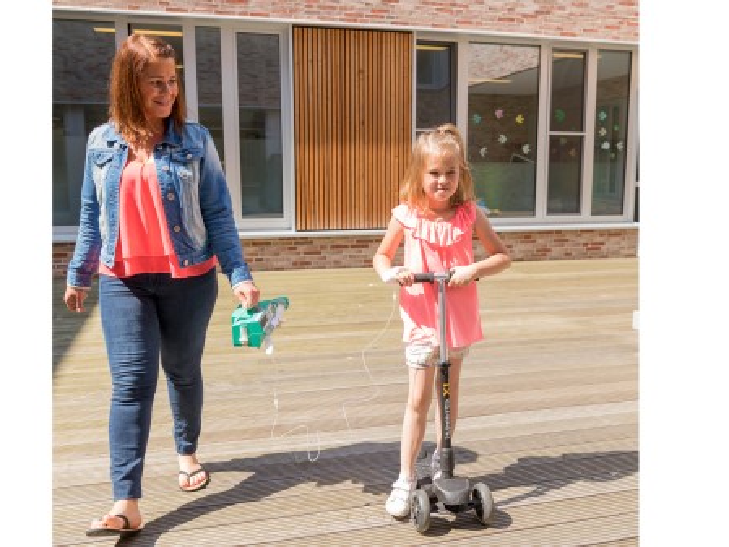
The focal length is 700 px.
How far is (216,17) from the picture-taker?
899 cm

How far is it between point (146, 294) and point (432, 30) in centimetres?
816

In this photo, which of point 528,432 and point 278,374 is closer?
point 528,432

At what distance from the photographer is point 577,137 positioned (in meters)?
11.3

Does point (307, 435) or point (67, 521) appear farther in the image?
point (307, 435)

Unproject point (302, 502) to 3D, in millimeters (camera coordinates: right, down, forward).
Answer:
(-253, 939, 2885)

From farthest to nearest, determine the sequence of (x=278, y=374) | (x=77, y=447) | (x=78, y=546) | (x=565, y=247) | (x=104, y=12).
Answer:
(x=565, y=247) → (x=104, y=12) → (x=278, y=374) → (x=77, y=447) → (x=78, y=546)

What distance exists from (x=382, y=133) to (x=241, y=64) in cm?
214

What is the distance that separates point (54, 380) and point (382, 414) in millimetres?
2195

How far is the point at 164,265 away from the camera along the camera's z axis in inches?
102

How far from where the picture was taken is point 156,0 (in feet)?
28.8

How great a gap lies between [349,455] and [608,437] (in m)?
1.35

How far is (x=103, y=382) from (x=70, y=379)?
0.24 m

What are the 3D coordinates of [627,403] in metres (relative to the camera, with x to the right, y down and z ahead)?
(1.56, 0.77, 4.19)

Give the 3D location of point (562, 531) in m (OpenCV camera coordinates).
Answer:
(0.74, 0.97, 2.64)

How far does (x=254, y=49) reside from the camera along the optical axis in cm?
949

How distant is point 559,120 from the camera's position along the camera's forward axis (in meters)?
11.1

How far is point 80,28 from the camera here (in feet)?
29.5

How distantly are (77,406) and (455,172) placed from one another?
2.72 m

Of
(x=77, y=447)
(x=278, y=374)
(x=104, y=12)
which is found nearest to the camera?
(x=77, y=447)

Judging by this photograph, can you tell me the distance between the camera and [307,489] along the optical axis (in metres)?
3.01

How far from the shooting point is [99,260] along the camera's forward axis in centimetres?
262

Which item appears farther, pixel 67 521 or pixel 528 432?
pixel 528 432
